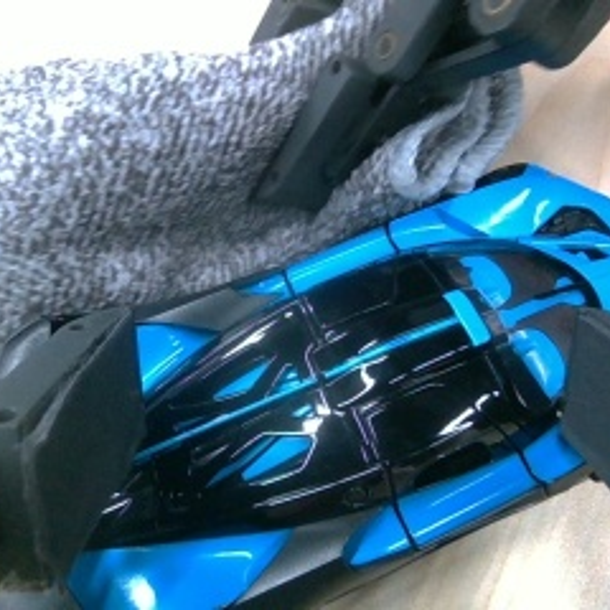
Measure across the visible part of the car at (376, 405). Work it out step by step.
Physical size ~ 5.4 cm
Edges: (317, 255), (432, 548)
Apparent size = sqrt((432 - 317)**2 + (548 - 255)**2) = 315 px
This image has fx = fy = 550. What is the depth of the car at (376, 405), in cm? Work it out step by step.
Distance from the camera = focal length * physical size / apparent size = 550 * 5.4 / 315 = 9.4 cm
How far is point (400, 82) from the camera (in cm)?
10.4
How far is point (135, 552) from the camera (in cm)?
8.1
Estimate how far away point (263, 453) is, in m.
0.09
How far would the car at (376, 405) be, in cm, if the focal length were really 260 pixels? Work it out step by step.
Distance from the camera = focal length * physical size / apparent size = 260 * 5.4 / 315 = 4.5 cm
